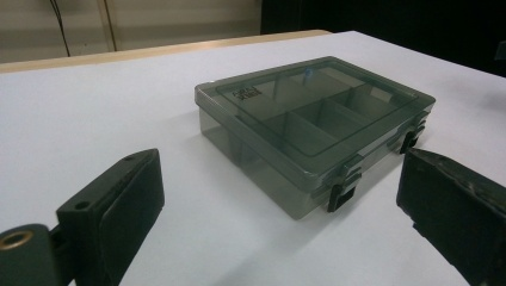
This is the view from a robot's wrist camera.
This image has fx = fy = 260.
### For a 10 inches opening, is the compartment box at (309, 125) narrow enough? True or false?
true

